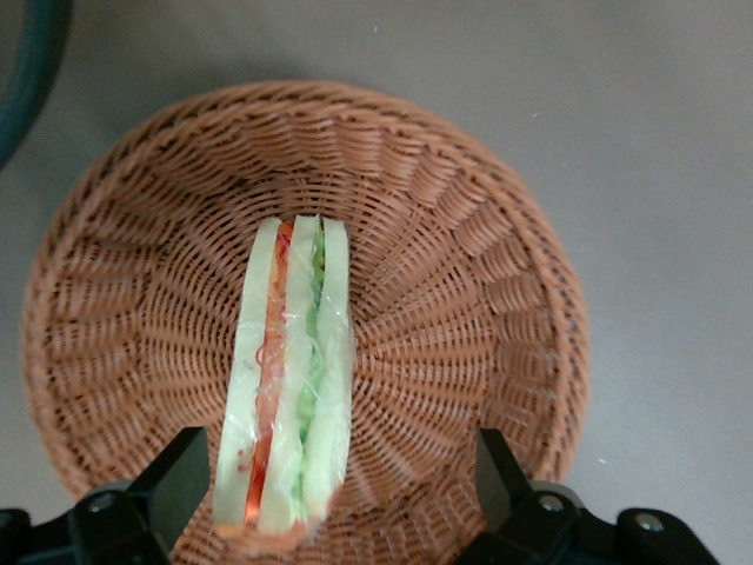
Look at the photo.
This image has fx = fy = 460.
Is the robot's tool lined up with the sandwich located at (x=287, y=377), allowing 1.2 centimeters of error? No.
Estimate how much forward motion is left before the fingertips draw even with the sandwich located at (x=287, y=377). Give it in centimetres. 4.2 centimeters.
